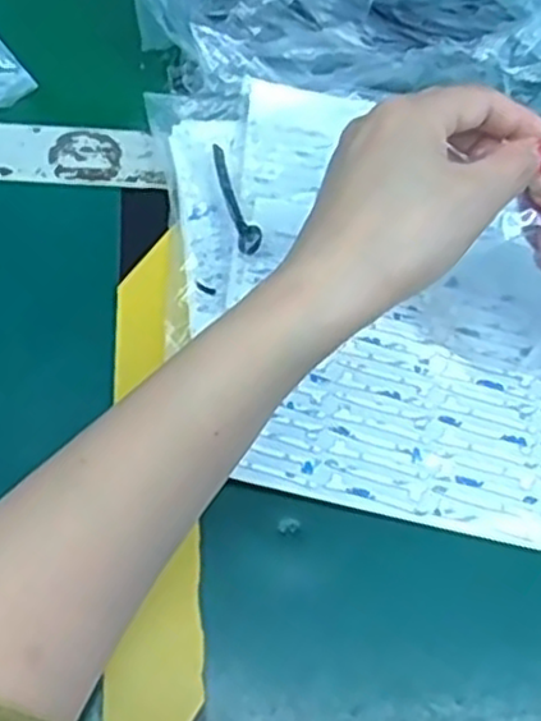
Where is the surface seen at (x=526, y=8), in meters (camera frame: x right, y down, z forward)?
(0.134, -0.186, 0.455)

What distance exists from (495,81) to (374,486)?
237 millimetres

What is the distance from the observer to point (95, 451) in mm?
290

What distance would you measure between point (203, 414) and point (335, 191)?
9.2 centimetres

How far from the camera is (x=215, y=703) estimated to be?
35.3 cm

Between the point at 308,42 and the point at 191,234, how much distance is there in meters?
0.137

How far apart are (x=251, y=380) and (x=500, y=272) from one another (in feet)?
0.678

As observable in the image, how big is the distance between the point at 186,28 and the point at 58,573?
0.328 meters

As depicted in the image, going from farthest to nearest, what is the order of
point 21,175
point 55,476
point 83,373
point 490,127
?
point 21,175 → point 83,373 → point 490,127 → point 55,476

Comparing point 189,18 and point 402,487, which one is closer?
point 402,487

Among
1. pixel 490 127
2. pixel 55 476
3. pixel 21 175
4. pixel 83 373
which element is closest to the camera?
pixel 55 476

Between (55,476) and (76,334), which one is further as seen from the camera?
(76,334)

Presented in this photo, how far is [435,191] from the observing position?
1.015 ft

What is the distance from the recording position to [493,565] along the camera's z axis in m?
0.405

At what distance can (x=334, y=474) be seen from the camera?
39.8cm

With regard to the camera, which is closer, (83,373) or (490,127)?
(490,127)

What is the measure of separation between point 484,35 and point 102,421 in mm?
318

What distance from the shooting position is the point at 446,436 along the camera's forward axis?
41.7 centimetres

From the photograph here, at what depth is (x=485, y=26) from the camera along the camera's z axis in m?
0.470

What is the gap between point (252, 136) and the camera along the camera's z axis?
0.472m

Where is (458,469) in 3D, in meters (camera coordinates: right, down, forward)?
(0.082, 0.047, 0.411)

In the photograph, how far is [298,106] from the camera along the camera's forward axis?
483 millimetres

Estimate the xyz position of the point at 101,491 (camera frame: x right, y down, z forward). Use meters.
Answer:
(-0.056, 0.042, 0.284)
